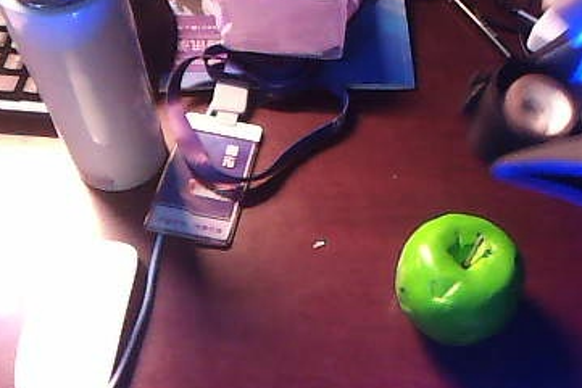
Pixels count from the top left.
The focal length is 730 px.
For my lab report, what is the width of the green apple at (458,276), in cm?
7.9

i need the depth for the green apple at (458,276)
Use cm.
44.0

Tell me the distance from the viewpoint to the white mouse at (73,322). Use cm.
46.3

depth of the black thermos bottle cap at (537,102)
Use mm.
392

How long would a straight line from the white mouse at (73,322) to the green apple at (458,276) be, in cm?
24.4

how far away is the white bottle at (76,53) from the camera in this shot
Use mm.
421

